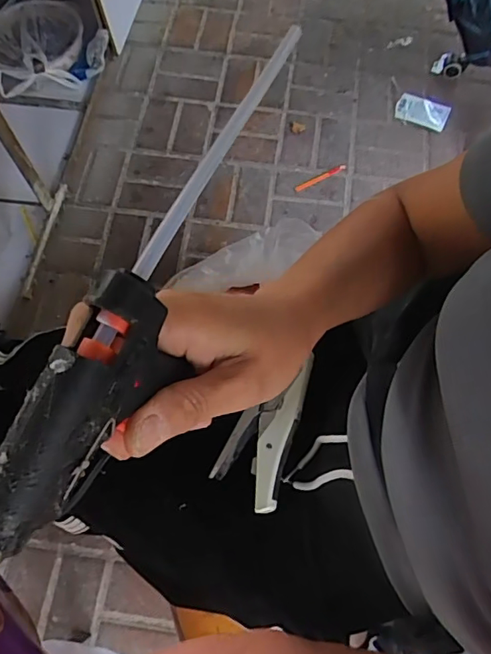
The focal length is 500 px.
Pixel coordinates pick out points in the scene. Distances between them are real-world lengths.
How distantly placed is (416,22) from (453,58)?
18.5 centimetres

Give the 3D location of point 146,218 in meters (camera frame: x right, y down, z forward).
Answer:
(-0.245, -0.270, 1.252)

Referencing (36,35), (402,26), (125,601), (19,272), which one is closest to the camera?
(125,601)

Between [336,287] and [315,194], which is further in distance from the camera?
[315,194]

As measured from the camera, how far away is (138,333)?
18.5cm

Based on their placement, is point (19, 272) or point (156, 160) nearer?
point (19, 272)

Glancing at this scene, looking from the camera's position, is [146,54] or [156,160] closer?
[156,160]

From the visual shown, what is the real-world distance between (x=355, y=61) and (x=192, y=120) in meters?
0.53

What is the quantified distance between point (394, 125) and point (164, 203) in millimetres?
676

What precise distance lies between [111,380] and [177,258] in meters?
1.09

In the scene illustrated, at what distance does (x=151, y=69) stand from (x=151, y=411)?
146.5cm

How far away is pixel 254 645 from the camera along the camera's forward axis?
8.66 inches

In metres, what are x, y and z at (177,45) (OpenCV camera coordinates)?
(-0.197, -0.818, 1.460)

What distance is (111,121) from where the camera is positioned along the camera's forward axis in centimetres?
133.5

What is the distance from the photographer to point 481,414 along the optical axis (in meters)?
0.29

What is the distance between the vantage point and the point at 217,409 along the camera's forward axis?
218 millimetres

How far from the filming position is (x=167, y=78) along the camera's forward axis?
55.68 inches

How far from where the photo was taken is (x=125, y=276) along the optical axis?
18.1 centimetres

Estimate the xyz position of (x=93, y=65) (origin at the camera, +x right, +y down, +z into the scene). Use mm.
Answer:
(-362, -622, 1195)

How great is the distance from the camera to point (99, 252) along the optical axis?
120.3 cm

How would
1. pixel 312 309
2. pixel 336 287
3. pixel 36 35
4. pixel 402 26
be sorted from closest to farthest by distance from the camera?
pixel 312 309 < pixel 336 287 < pixel 36 35 < pixel 402 26

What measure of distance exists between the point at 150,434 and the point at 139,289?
58 mm

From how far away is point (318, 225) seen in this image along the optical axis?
1.25 meters
